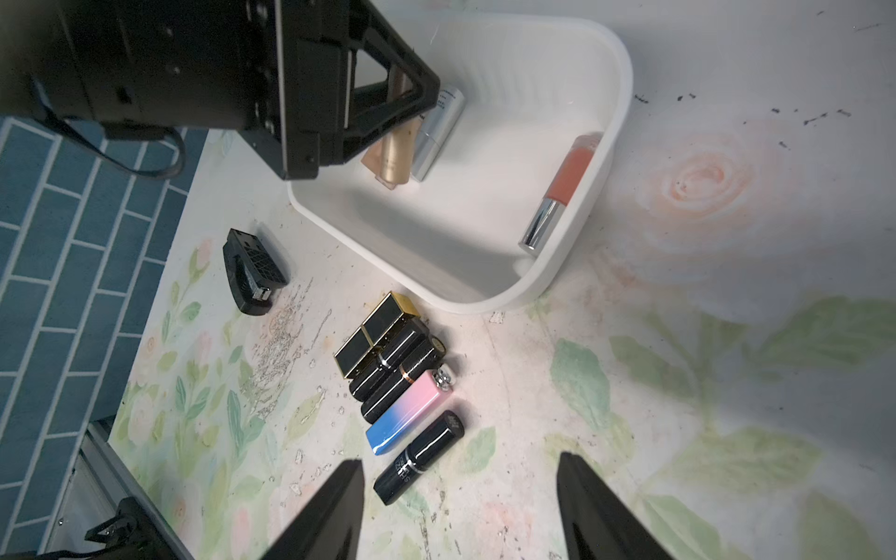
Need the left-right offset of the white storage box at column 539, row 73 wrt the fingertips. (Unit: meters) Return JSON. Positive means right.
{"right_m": 0.060}

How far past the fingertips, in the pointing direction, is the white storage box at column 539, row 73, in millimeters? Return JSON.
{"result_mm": 201}

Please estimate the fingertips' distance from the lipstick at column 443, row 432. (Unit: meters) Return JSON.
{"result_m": 0.122}

